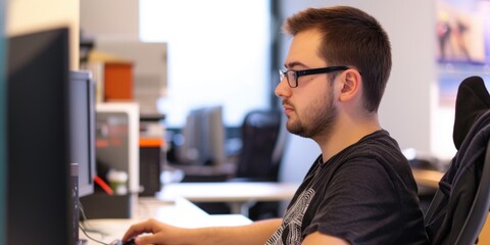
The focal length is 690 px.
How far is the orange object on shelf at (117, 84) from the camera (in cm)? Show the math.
Edge pixels: (119, 62), (119, 100)
Actual size ≈ 18.9 cm
Size in the image = 100 - 62 = 38 px
Depth = focal length * actual size / size in the image = 690 * 18.9 / 38 = 343.2 cm
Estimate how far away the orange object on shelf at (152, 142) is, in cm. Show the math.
Edge pixels: (139, 142), (163, 142)
Actual size ≈ 10.7 cm
Size in the image = 163 - 139 = 24 px
Depth = focal length * actual size / size in the image = 690 * 10.7 / 24 = 307.6 cm
